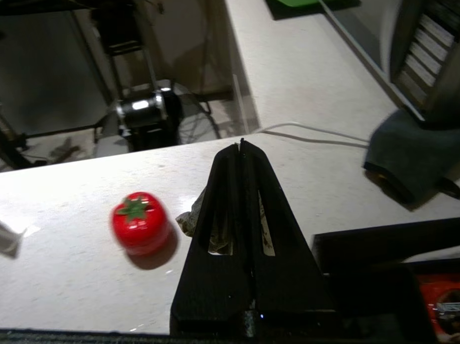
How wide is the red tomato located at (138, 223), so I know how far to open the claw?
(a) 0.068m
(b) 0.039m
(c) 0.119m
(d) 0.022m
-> a
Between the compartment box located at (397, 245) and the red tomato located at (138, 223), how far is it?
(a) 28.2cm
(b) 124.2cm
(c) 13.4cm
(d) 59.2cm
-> a
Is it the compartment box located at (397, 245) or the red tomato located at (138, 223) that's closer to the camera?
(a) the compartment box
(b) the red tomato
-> a
